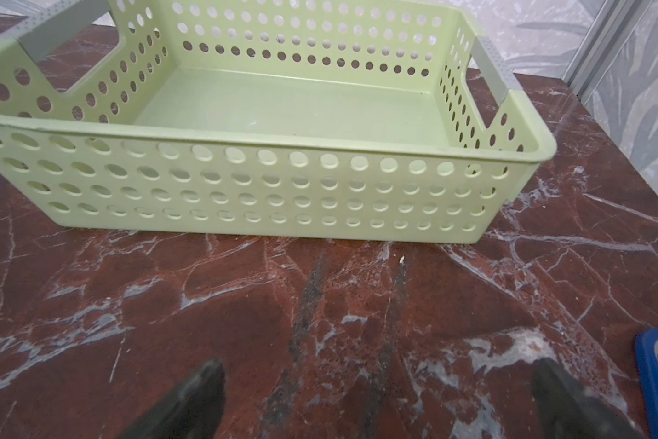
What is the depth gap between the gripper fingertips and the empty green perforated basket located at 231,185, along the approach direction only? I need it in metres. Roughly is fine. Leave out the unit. 0.09
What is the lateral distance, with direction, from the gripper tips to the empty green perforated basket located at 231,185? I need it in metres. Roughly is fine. left 0.07
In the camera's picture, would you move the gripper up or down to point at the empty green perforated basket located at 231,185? up
